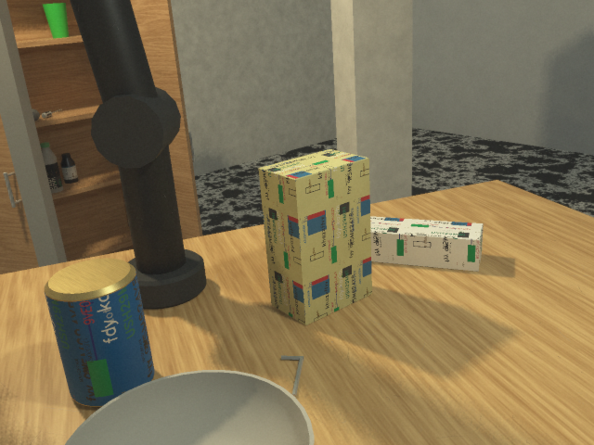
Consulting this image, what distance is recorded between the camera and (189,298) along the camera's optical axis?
0.66m

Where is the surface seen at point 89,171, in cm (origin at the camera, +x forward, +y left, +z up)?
(225.6, 80.8, 19.7)

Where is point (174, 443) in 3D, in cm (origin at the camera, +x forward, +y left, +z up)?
(43.6, 9.2, -16.7)

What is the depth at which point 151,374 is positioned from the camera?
0.52 m

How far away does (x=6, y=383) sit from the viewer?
536 millimetres

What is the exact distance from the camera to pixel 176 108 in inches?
25.40

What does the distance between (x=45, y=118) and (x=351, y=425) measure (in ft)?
6.08

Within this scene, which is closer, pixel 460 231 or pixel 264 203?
pixel 264 203

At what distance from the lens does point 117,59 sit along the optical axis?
0.57 m

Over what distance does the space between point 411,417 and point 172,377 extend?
191mm

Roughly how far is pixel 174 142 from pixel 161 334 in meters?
1.50

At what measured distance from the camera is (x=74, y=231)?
2274 mm

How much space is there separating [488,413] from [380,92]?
1.77 meters

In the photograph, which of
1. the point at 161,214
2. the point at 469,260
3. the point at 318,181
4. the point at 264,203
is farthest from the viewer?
the point at 469,260

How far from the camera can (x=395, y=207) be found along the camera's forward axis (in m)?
0.90

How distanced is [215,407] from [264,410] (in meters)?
0.04

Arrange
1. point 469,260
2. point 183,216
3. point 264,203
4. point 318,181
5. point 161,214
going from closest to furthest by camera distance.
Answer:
point 318,181, point 264,203, point 161,214, point 469,260, point 183,216

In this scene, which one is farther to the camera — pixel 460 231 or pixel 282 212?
pixel 460 231

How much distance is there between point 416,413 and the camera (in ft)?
1.51

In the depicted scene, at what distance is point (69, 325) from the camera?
0.46 m

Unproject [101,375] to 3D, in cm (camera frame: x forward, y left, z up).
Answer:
(47.8, 16.1, -12.6)

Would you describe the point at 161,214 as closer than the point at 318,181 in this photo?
No

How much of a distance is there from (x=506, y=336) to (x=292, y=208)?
238 mm
